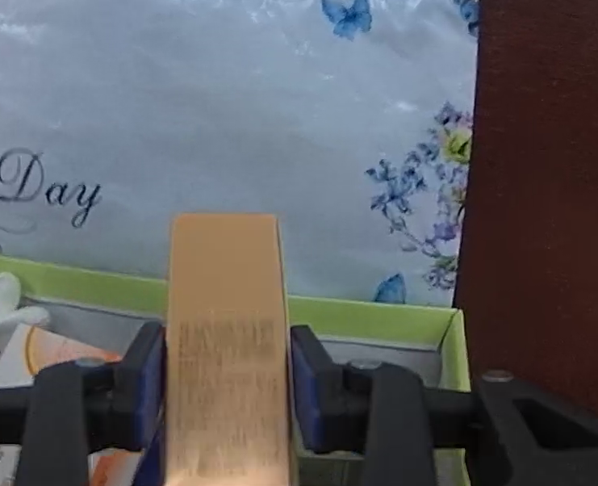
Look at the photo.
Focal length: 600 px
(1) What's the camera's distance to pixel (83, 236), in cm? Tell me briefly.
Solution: 26.4cm.
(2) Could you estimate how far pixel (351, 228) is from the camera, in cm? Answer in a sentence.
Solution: It's roughly 24.7cm from the lens.
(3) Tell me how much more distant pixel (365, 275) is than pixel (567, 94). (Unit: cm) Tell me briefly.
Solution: 3.9cm.
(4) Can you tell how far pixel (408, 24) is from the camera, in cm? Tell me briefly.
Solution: Close to 21.2cm.
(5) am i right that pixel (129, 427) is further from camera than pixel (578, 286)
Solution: No
